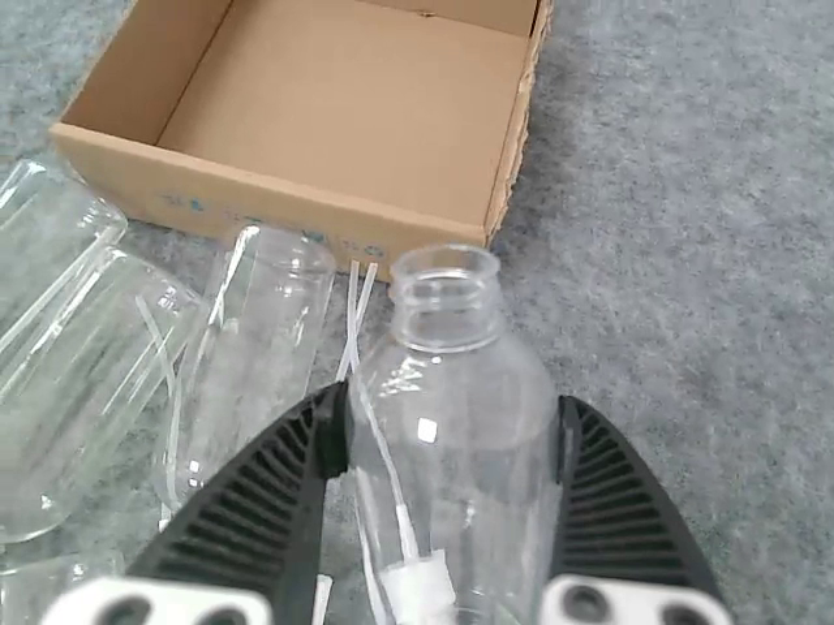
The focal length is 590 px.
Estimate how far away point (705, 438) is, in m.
0.222
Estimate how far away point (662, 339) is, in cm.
23.7
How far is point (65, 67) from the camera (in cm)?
29.4
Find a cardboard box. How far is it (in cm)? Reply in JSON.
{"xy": [360, 124], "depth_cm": 27.4}
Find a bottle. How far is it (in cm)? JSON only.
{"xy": [452, 402], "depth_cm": 12.2}
